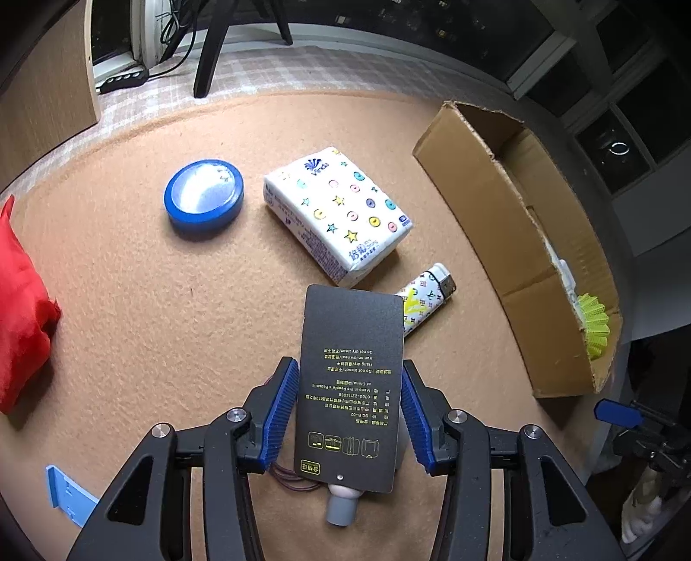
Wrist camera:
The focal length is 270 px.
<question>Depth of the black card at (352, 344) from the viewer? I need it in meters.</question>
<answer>0.116m</answer>
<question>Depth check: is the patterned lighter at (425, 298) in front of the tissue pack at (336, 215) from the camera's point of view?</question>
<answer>no</answer>
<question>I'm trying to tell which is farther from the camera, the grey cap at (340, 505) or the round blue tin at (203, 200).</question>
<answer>the round blue tin</answer>
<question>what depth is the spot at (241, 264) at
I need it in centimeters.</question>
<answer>13.2cm</answer>
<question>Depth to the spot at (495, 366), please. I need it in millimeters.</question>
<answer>166mm</answer>
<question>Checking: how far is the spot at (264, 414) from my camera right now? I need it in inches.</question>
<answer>3.0in</answer>
